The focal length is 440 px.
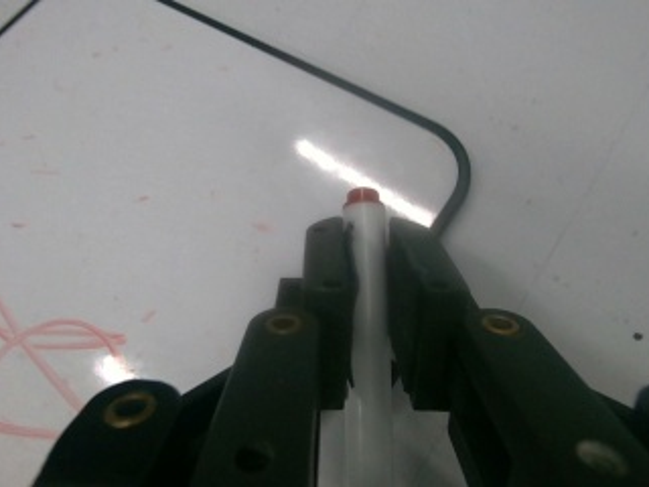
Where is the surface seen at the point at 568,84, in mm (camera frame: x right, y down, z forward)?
(75, -49, 134)

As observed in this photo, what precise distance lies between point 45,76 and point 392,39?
13.8cm

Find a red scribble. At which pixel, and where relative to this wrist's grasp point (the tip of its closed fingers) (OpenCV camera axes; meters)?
(15,339), offset (-0.104, 0.023, 0.022)

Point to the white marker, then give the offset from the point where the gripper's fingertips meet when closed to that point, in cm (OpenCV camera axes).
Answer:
[366,295], offset (-0.1, 0.5, -1.8)

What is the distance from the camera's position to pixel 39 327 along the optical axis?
134mm

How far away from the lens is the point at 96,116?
0.534 feet

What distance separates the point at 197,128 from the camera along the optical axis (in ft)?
0.497

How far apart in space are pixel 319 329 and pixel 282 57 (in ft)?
0.388

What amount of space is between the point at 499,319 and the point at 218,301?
0.080m

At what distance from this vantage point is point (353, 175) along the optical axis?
0.133 meters

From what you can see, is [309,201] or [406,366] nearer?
[406,366]

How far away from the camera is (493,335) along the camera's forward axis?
6.8cm

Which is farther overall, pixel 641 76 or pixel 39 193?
pixel 39 193

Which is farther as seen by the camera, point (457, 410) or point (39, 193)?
point (39, 193)

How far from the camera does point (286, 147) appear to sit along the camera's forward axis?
0.142 metres

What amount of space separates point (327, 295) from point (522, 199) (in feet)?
0.250

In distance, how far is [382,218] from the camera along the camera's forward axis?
10.3 centimetres

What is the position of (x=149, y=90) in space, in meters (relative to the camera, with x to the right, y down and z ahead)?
(-0.065, -0.057, 0.163)

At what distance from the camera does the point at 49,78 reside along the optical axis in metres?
0.176
